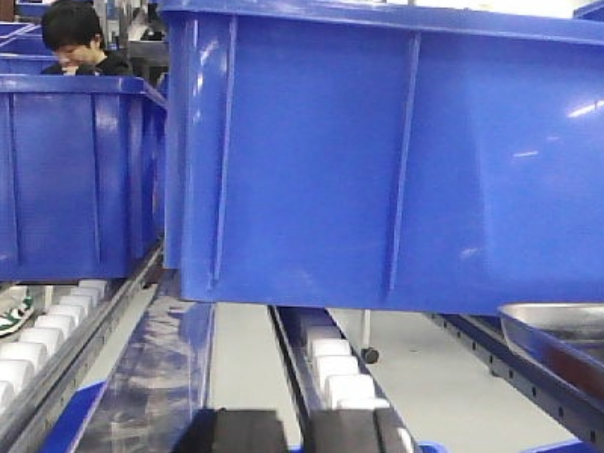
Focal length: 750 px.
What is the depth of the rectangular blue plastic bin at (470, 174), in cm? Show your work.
Physical size ≈ 16.7 cm
Endpoints: (465, 311), (478, 12)
Size in pixels = sqrt((478 - 465)^2 + (311 - 12)^2) = 299 px
Distance from the camera = focal length * physical size / size in pixels = 750 * 16.7 / 299 = 41.9 cm
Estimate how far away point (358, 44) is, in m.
0.40
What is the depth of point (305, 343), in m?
0.45
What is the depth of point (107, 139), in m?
0.65
